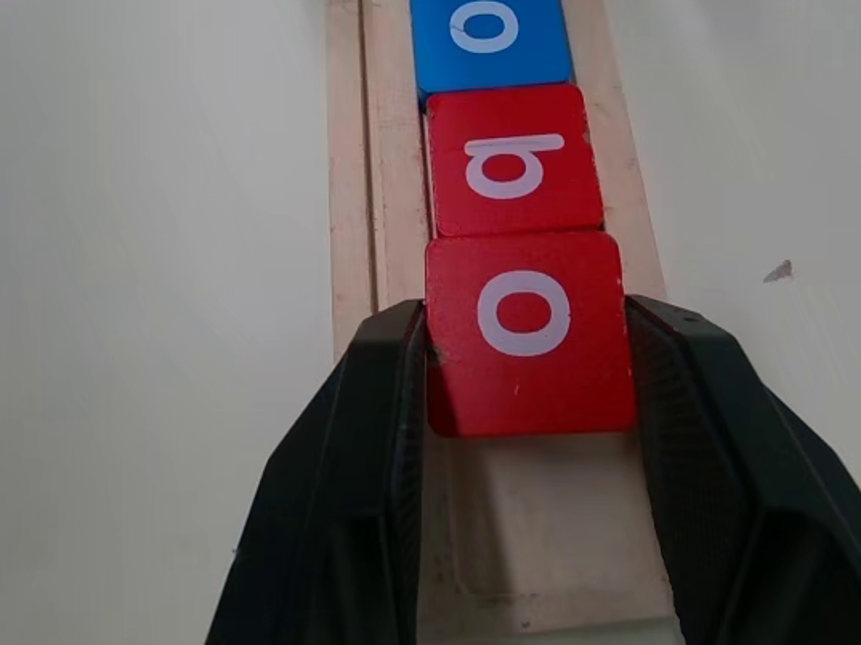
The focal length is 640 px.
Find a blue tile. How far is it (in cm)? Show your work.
Position in the image: (494, 10)
Edge pixels: (414, 37), (564, 17)
Span in pixels = √((564 − 414)² + (37 − 17)²) = 151 px
Physical span ≈ 2.8 cm
Depth = focal length × physical span / span in pixels = 640 × 2.8 / 151 = 11.9 cm
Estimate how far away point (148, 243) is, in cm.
11.6
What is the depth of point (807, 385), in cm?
10.7
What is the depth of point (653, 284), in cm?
10.7
